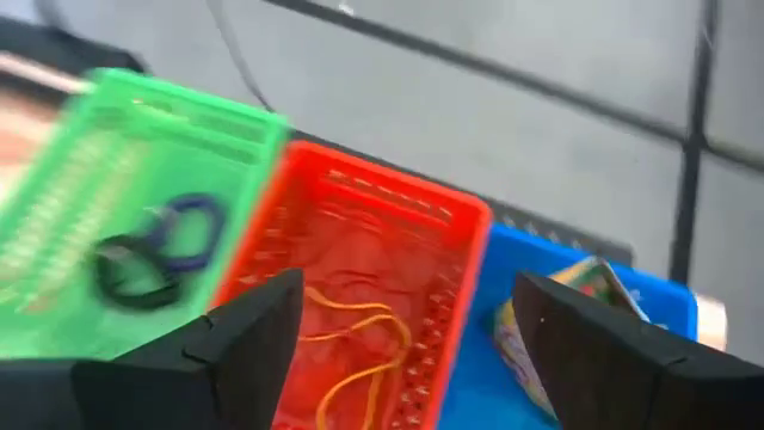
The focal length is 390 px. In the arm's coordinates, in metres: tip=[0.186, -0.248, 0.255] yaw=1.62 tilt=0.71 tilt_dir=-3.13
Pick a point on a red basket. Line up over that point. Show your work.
Red basket: at (380, 232)
Going straight down, the gripper lands at: (389, 322)
Gap right in the picture ≈ -0.006 m
Gap up in the picture ≈ 0.054 m
Picture right, in the arm's axes = (cos(yaw), sin(yaw)) = (cos(1.62), sin(1.62)) = (-0.049, 0.999)
Picture up, in the arm's axes = (-sin(yaw), cos(yaw)) = (-0.999, -0.049)
Move = gap right * picture right + gap up * picture up = -0.006 * (-0.049, 0.999) + 0.054 * (-0.999, -0.049) = (-0.054, -0.009) m
New position = tip + move = (0.186, -0.248) + (-0.054, -0.009) = (0.132, -0.257) m
Length of the move = sqrt((-0.054)^2 + (-0.009)^2) = 0.055 m
Lined up before the move (within 0.02 m)? 0.055 >= 0.02, so no
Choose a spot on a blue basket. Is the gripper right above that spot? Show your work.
Blue basket: at (486, 404)
Going straight down, the gripper lands at: (389, 322)
Gap right in the picture ≈ 0.056 m
Gap up in the picture ≈ -0.045 m
Picture right, in the arm's axes = (cos(yaw), sin(yaw)) = (cos(1.62), sin(1.62)) = (-0.049, 0.999)
Picture up, in the arm's axes = (-sin(yaw), cos(yaw)) = (-0.999, -0.049)
Move = gap right * picture right + gap up * picture up = 0.056 * (-0.049, 0.999) + (-0.045) * (-0.999, -0.049) = (0.042, 0.058) m
New position = tip + move = (0.186, -0.248) + (0.042, 0.058) = (0.228, -0.190) m
Length of the move = sqrt(0.042^2 + 0.058^2) = 0.072 m
Lined up (within 0.02 m)? 0.072 >= 0.02, so no
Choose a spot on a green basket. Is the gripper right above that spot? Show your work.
Green basket: at (155, 142)
Going straight down, the gripper lands at: (389, 322)
Gap right in the picture ≈ -0.154 m
Gap up in the picture ≈ 0.112 m
Picture right, in the arm's axes = (cos(yaw), sin(yaw)) = (cos(1.62), sin(1.62)) = (-0.049, 0.999)
Picture up, in the arm's axes = (-sin(yaw), cos(yaw)) = (-0.999, -0.049)
Move = gap right * picture right + gap up * picture up = -0.154 * (-0.049, 0.999) + 0.112 * (-0.999, -0.049) = (-0.104, -0.159) m
New position = tip + move = (0.186, -0.248) + (-0.104, -0.159) = (0.082, -0.407) m
Length of the move = sqrt((-0.104)^2 + (-0.159)^2) = 0.190 m
Lined up (within 0.02 m)? 0.190 >= 0.02, so no
